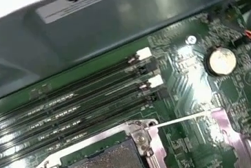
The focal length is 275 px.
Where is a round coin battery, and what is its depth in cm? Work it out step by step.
Location: (221, 59)
Opposite edges: (205, 64), (236, 59)
Apparent size = √((236 - 205)² + (64 - 59)²) = 31 px
Actual size ≈ 2.3 cm
Distance from the camera = focal length × actual size / apparent size = 275 × 2.3 / 31 = 20.4 cm
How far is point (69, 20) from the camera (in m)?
0.109
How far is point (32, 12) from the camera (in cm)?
8.7
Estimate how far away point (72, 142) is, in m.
0.204
